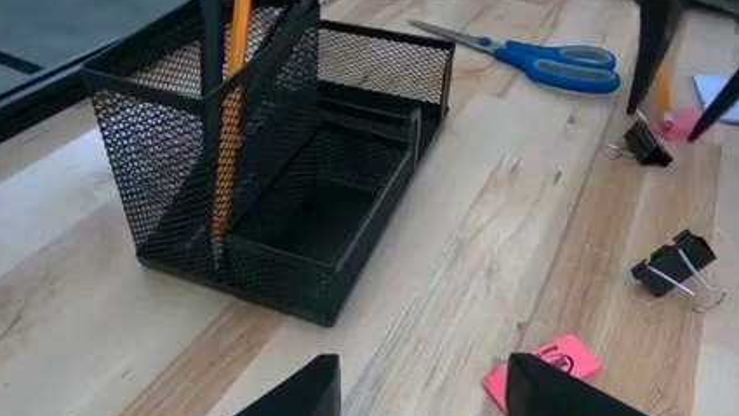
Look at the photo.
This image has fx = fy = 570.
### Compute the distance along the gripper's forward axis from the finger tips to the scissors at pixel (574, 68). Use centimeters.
37.0 centimeters

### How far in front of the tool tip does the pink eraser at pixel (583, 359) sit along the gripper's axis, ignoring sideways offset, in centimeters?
12.3 centimeters

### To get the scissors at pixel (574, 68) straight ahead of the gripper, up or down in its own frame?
up

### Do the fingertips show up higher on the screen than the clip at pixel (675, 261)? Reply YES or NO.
NO

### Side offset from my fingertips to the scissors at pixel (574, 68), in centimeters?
right: 14.3 centimeters

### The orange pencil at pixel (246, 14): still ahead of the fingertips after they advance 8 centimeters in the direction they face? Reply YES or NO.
YES

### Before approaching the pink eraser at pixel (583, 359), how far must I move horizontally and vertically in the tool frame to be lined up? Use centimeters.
right: 8.0 centimeters, then down: 5.9 centimeters

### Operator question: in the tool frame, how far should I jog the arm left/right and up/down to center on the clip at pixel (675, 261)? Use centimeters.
right: 13.5 centimeters, then down: 2.7 centimeters

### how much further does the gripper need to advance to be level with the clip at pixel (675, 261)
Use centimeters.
16.3 centimeters

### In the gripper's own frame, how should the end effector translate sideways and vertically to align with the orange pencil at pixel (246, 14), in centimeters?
left: 7.1 centimeters, then up: 8.4 centimeters

